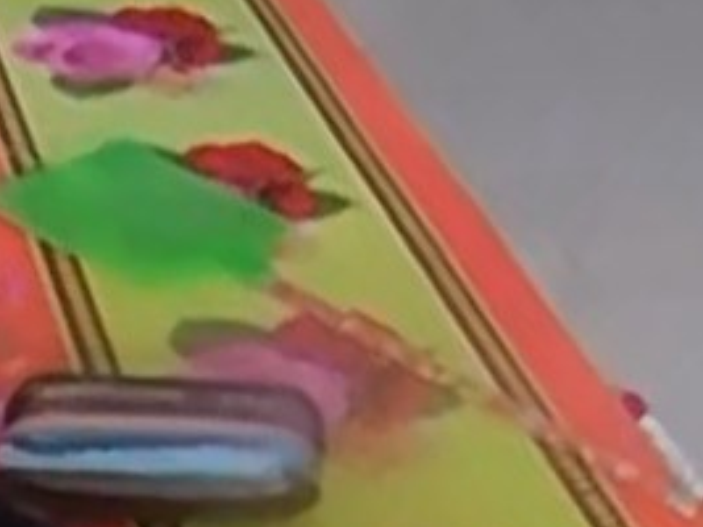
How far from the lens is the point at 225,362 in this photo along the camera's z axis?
3.474 ft

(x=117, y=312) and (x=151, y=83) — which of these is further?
(x=151, y=83)

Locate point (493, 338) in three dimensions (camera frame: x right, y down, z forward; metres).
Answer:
(0.080, 0.042, 1.108)

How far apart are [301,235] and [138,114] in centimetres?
16.7

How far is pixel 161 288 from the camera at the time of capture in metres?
1.131

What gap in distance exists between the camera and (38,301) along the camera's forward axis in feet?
3.663

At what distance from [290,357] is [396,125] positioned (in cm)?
29.6

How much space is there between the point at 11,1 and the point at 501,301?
0.494m

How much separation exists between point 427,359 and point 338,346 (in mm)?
51

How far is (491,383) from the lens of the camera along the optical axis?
1.066 m

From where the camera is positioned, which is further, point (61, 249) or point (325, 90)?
point (325, 90)

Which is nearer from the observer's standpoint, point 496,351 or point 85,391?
point 85,391

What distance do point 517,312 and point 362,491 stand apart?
0.202 meters

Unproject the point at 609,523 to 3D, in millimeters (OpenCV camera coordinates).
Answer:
(133, 134, 1008)

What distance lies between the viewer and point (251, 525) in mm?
976

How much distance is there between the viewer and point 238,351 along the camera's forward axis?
3.520ft

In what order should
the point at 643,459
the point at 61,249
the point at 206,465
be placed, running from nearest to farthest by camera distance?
the point at 206,465 < the point at 643,459 < the point at 61,249

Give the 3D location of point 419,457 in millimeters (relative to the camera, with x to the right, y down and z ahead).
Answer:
(35, 100, 1015)

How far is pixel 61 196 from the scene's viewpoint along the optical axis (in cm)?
123.1

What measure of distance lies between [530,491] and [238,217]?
0.978ft

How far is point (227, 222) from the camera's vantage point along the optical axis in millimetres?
1209

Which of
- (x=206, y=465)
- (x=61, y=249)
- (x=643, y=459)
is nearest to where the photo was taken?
(x=206, y=465)

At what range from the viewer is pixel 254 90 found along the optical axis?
136.8cm
